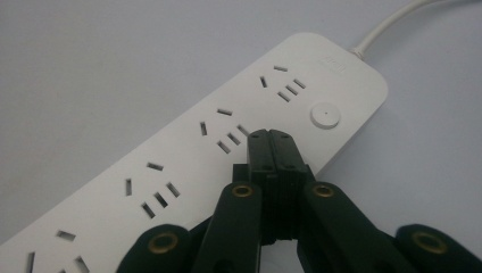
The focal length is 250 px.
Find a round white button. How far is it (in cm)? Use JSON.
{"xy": [326, 114], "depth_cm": 12.3}
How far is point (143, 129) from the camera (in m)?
0.15
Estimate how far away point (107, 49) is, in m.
0.19
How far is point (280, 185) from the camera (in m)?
0.07
